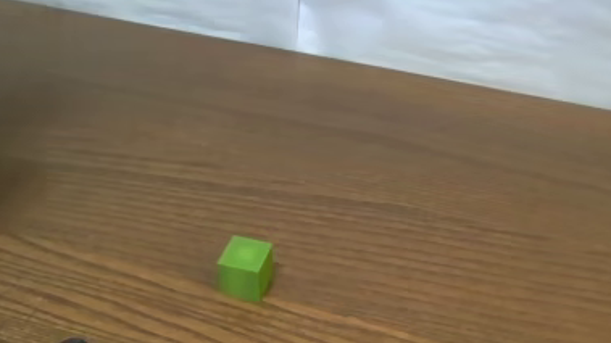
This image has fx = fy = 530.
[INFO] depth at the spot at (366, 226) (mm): 392
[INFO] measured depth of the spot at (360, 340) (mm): 301
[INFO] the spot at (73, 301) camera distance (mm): 319
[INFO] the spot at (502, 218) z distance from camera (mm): 406
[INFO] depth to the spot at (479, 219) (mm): 403
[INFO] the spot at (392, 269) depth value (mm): 353
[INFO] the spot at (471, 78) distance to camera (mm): 612
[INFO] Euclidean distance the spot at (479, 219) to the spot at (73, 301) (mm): 288
